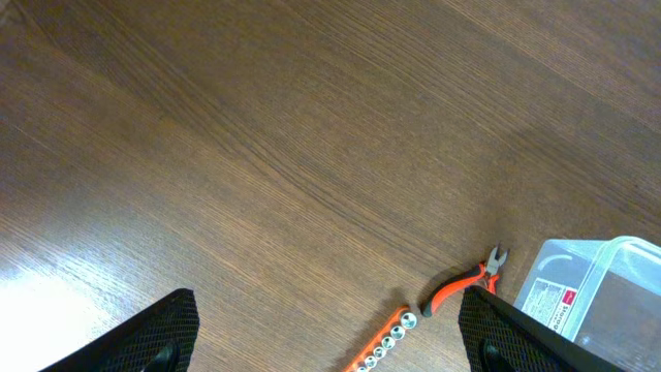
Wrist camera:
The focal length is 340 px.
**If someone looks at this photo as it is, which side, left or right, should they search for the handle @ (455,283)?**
Right.

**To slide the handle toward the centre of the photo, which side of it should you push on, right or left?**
Right.

